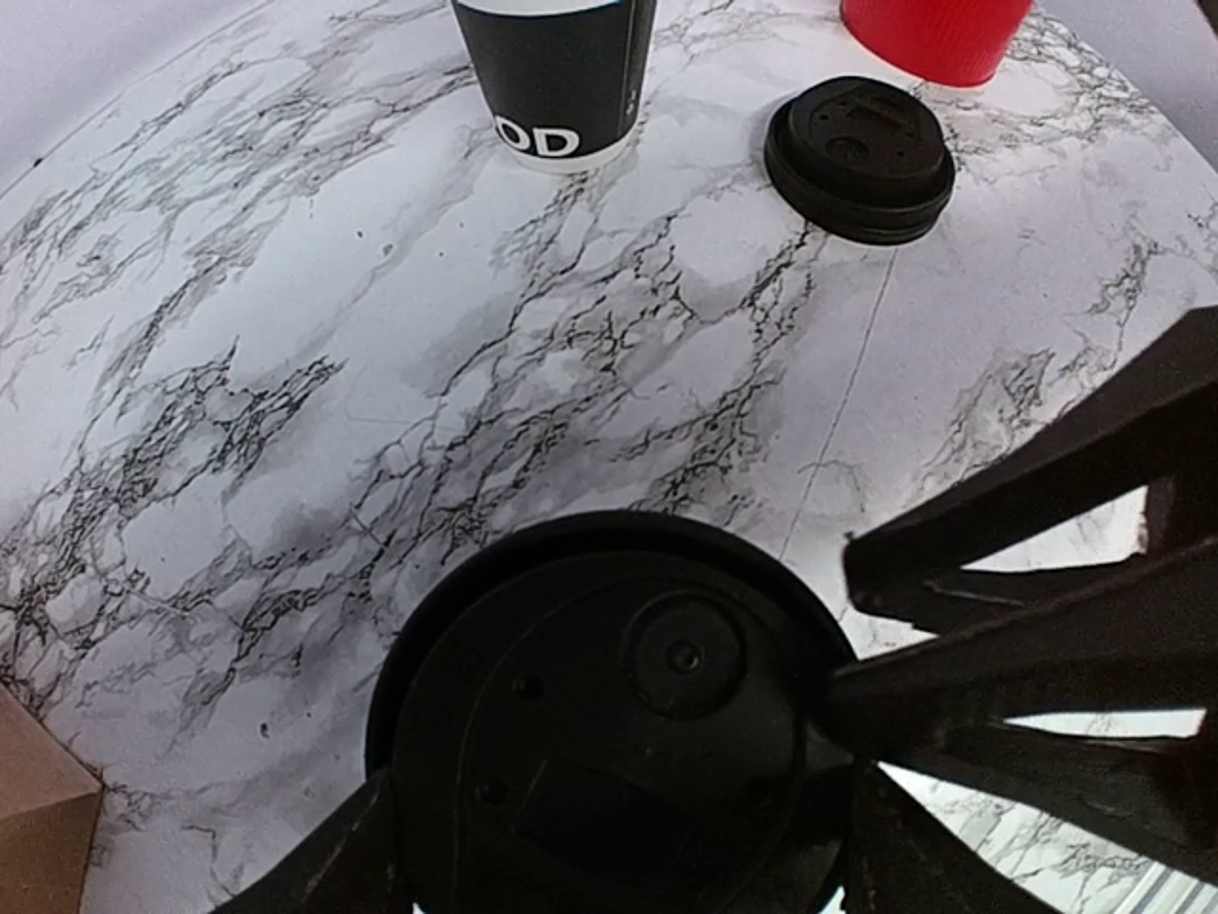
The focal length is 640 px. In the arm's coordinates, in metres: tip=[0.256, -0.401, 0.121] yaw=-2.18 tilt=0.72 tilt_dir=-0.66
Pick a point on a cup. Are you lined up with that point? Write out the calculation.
Cup: pixel (560, 65)
Spot straight below the gripper: (626, 804)
Offset right in the image ~ -0.017 m
Offset up in the image ~ 0.221 m
Image right, in the arm's axes = (cos(yaw), sin(yaw)) = (cos(-2.18), sin(-2.18)) = (-0.572, -0.820)
Image up, in the arm's axes = (-sin(yaw), cos(yaw)) = (0.820, -0.572)
Move = offset right * image right + offset up * image up = -0.017 * (-0.572, -0.820) + 0.221 * (0.820, -0.572) = (0.191, -0.112) m
Target = tip + move = (0.256, -0.401) + (0.191, -0.112) = (0.447, -0.513) m
Length of the move = sqrt(0.191**2 + (-0.112)**2) = 0.221 m
Lined up (within 0.02 m)? 0.221 >= 0.02, so no
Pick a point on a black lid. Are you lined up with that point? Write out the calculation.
Black lid: pixel (857, 151)
Spot straight below the gripper: (626, 804)
Offset right in the image ~ 0.107 m
Offset up in the image ~ 0.222 m
Image right, in the arm's axes = (cos(yaw), sin(yaw)) = (cos(-2.18), sin(-2.18)) = (-0.572, -0.820)
Image up, in the arm's axes = (-sin(yaw), cos(yaw)) = (0.820, -0.572)
Move = offset right * image right + offset up * image up = 0.107 * (-0.572, -0.820) + 0.222 * (0.820, -0.572) = (0.121, -0.215) m
Target = tip + move = (0.256, -0.401) + (0.121, -0.215) = (0.377, -0.616) m
Length of the move = sqrt(0.121**2 + (-0.215)**2) = 0.247 m
Lined up (within 0.02 m)? 0.247 >= 0.02, so no
